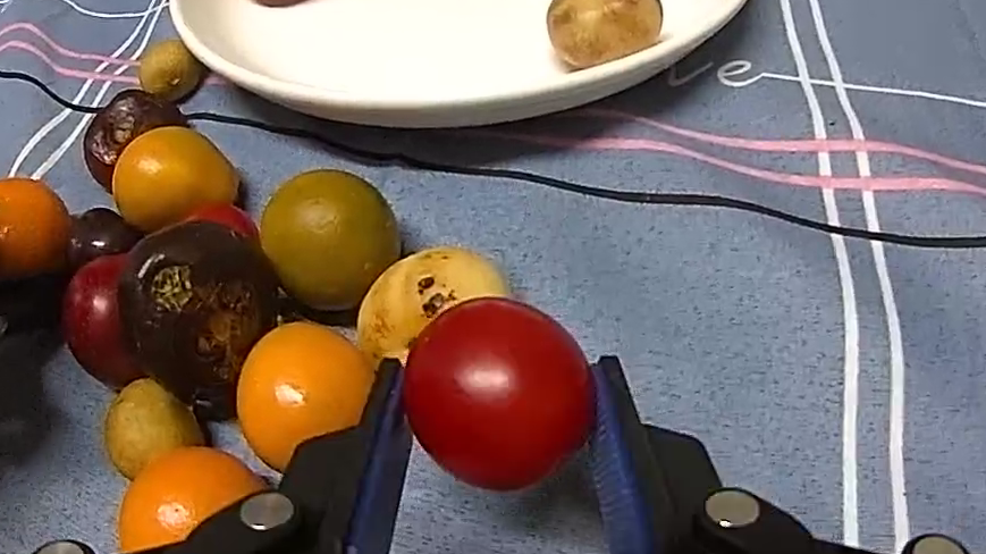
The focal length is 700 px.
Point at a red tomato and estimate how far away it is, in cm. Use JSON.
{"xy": [498, 391], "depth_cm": 10.2}
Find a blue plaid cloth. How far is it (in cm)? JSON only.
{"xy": [962, 255], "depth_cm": 17.9}
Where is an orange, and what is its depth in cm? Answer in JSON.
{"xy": [14, 227], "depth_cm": 19.0}
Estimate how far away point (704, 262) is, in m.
0.192
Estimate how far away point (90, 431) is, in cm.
16.8
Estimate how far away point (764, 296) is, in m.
0.183
